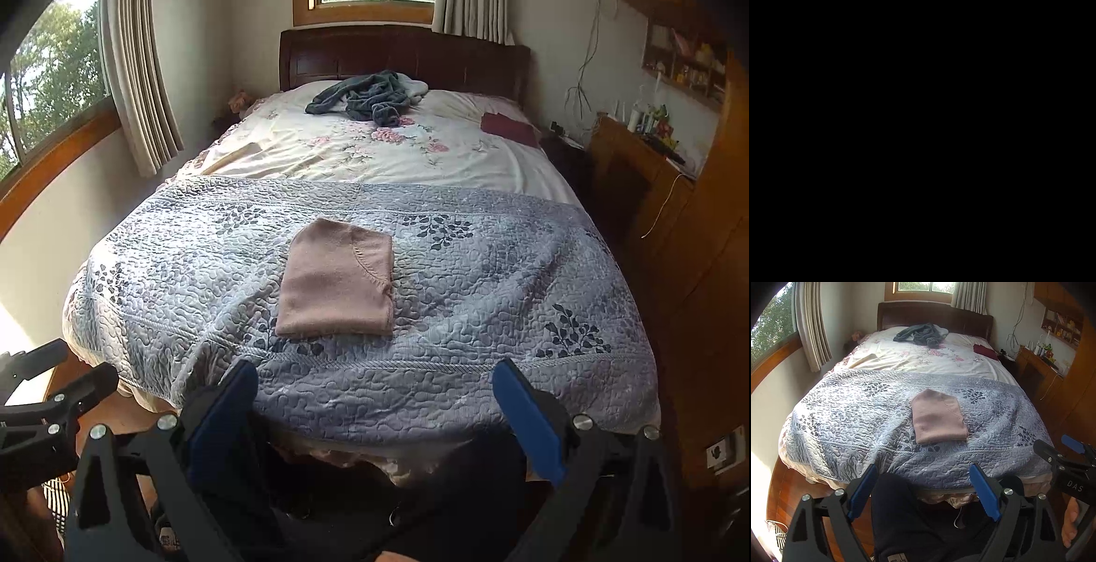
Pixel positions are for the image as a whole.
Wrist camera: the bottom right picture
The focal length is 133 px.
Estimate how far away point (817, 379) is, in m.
1.17
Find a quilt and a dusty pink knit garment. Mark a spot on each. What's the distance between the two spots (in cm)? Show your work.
Quilt: pixel (848, 420), depth ~ 55.7 cm
Dusty pink knit garment: pixel (938, 418), depth ~ 56.5 cm
Gap across the image ~ 42.2 cm
Depth gap = 56.5 - 55.7 = 0.8 cm
Total distance = sqrt(gap across the image**2 + depth gap**2) = sqrt(42.2**2 + 0.8**2) = 42.2 cm
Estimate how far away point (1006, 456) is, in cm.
51.4
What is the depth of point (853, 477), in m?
0.46
